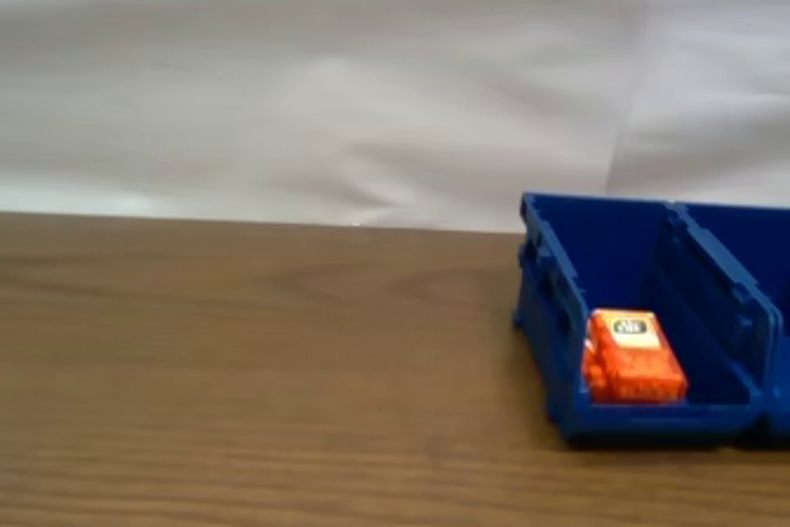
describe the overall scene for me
A wood-grain tabletop sits in front of a pale, slightly wrinkled backdrop. On the right are two joined blue plastic bins, and the left one holds a small orange pack with a light label. The rest of the table is empty.
Set the gripper width for the orange candy at column 633, row 358: how wide is it? Tell me briefly.
That'd be about 4.7cm.
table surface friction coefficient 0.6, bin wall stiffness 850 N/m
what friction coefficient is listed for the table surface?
0.6
How far is the orange candy at column 633, row 358 from where the picture was taken? Tell me briefly.
I'd estimate 39.1cm.
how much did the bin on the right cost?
can't tell from the photo
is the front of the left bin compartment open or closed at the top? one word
open
